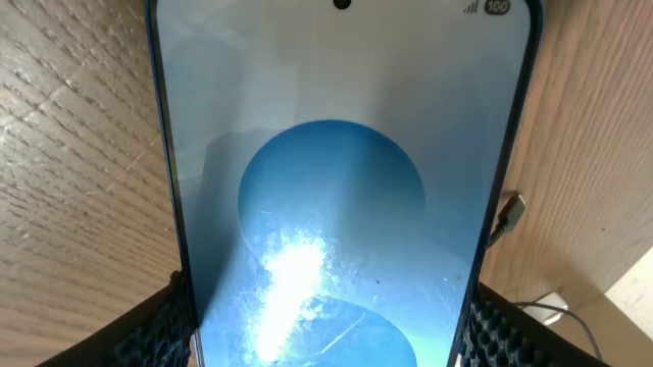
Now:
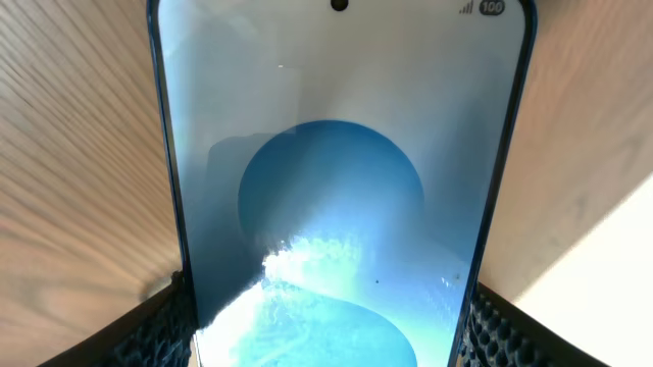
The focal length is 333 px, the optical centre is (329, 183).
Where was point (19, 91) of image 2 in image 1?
[32, 217]
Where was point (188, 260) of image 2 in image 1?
on the gripper
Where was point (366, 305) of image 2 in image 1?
moved
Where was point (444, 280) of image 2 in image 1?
moved
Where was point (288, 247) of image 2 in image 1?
moved
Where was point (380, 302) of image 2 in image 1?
moved
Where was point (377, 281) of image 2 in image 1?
moved
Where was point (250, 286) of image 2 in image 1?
moved
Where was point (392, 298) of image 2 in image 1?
moved
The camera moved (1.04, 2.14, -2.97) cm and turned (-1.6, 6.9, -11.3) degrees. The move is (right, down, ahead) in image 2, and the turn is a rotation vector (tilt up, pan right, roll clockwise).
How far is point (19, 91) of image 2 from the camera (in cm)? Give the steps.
Match in image 1: (32, 217)
Lens distortion: small
With the camera's turn undone = (32, 217) rotated by (1.6, -6.9, 11.3) degrees = (-49, 141)
Disparity in x = -49 - 19 = -68 px
Pixels from centre = -49 - 329 = -378 px
Depth = (focal length * move right - pixels from centre * move ahead) / disparity = (333 * 1.04 - (-378) * (-2.97)) / (-68) = (346.32 - 1122.66) / (-68) = -776.34 / (-68) = 11.4 cm
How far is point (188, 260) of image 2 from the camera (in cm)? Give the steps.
Match in image 1: it moves with the camera, so can't triangulate
Depth by eye ~ 8.4 cm
